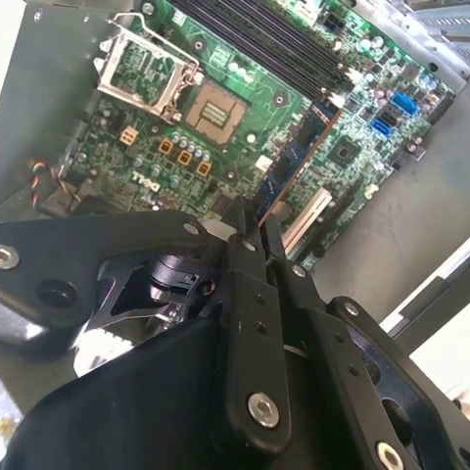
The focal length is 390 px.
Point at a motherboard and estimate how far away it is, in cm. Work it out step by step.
Location: (209, 83)
Opposite edges: (96, 65), (413, 160)
Size in pixels = √((413 − 96)² + (160 − 65)²) = 331 px
Actual size ≈ 26.4 cm
Distance from the camera = focal length × actual size ÷ size in pixels = 390 × 26.4 ÷ 331 = 31.1 cm
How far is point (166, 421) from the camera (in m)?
0.062
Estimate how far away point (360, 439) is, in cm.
6.3
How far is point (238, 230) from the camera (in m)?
0.139
